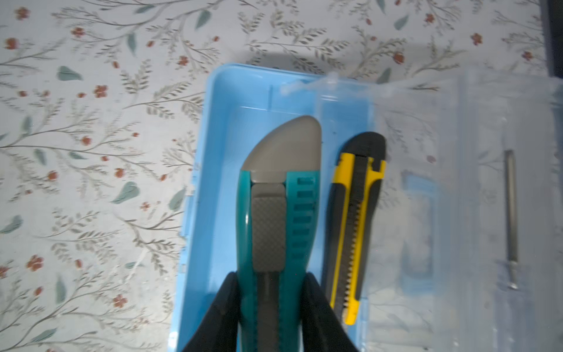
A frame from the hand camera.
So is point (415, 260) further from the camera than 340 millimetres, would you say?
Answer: no
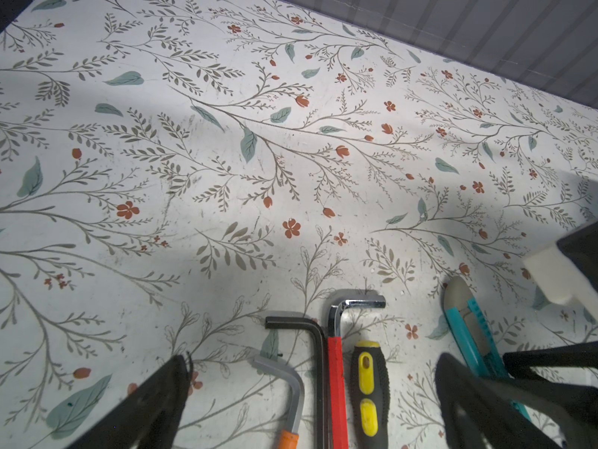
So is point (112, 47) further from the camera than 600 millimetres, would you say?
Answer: no
